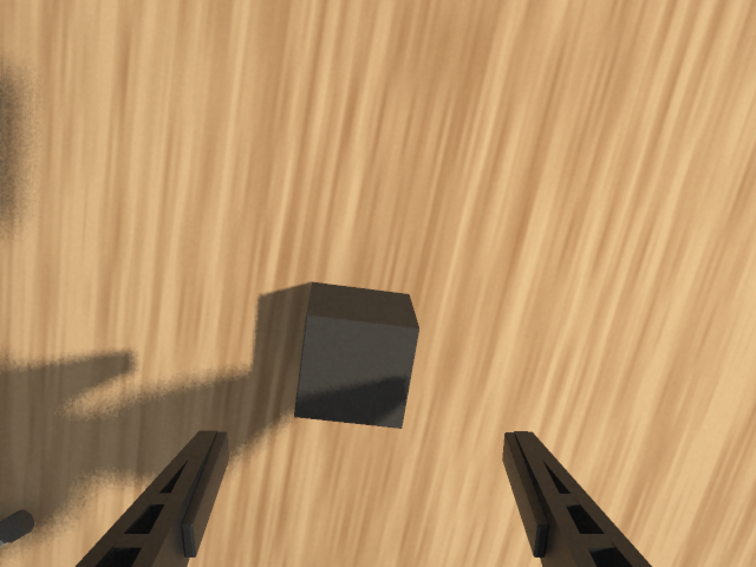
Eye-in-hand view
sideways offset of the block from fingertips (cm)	0.3 left
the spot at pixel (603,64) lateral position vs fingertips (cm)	7.3 right
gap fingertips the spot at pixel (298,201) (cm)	9.0
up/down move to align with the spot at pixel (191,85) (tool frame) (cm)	7.4 up
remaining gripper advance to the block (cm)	4.4
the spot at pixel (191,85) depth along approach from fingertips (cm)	7.9
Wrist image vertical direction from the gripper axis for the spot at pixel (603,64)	up
